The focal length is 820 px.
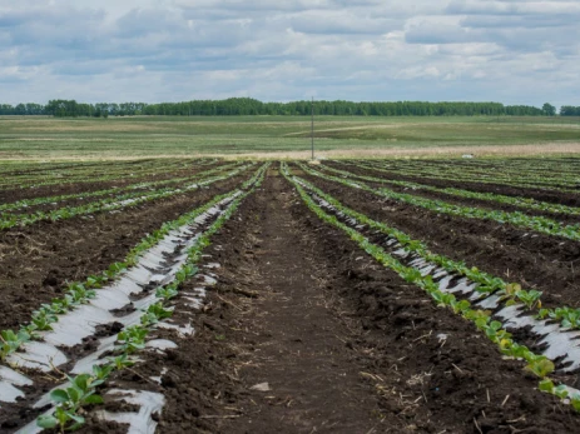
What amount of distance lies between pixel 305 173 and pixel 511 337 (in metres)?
44.4

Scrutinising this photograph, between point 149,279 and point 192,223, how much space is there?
8028 mm

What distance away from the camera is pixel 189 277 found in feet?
40.8

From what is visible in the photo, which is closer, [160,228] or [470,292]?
[470,292]

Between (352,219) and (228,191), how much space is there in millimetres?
14084

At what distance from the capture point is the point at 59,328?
920 cm

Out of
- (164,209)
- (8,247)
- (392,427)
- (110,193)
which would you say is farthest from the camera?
(110,193)

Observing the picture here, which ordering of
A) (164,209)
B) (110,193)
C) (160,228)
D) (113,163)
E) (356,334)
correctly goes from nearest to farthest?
(356,334) → (160,228) → (164,209) → (110,193) → (113,163)

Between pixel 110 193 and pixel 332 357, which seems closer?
pixel 332 357

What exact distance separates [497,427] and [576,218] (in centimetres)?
1541

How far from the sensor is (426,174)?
47.1m

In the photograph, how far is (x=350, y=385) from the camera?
7.94 metres

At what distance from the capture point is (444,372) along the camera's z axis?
7926 millimetres

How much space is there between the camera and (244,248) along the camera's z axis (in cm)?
1775

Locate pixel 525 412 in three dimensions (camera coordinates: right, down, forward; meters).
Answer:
(1.80, 1.49, 6.27)

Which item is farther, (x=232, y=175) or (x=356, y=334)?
(x=232, y=175)

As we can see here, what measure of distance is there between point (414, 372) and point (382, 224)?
11.6 metres

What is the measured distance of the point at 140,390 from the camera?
22.1ft

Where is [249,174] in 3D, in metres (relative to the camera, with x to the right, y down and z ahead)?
(-2.51, -2.67, 51.47)

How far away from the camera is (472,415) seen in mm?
6680

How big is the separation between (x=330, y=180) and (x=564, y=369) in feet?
115

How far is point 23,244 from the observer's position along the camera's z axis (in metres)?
16.0

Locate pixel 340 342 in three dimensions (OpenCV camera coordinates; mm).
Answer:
(593, 1481, 9717)
